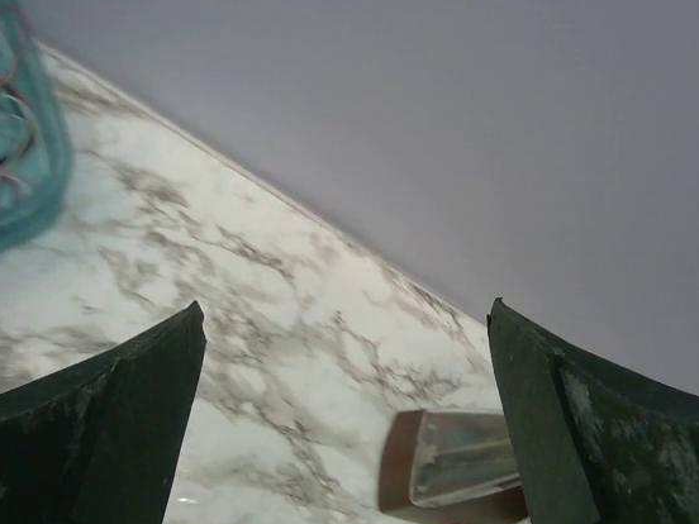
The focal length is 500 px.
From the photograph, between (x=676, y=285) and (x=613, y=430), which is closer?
(x=613, y=430)

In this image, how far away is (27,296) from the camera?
1.593 feet

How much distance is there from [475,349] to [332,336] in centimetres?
15.9

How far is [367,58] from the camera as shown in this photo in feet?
1.260

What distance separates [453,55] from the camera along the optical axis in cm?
34.1

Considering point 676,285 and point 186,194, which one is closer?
point 676,285

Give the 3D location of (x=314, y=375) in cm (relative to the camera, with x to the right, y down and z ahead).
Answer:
(-3.4, 11.3, 50.0)

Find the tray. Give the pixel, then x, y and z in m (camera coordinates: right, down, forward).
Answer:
(4, 158), at (-0.371, -0.111, 0.539)

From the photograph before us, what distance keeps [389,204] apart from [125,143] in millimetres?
322

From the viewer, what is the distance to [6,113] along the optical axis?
564mm

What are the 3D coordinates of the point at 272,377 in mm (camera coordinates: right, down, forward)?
(-75, 113, 491)

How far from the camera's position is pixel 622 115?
30.7 centimetres

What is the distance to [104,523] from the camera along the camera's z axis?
0.308ft

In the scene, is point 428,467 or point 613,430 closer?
point 613,430

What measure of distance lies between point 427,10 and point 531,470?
0.305 m

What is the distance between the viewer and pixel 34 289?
49.0cm

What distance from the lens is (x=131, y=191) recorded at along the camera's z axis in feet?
1.825

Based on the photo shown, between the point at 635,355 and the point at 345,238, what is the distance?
323mm
